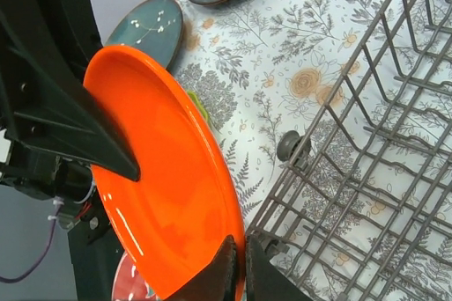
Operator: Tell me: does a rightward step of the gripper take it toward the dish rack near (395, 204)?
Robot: Yes.
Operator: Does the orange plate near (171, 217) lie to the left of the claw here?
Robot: Yes.
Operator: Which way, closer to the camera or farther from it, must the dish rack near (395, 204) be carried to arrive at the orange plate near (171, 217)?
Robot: Closer.
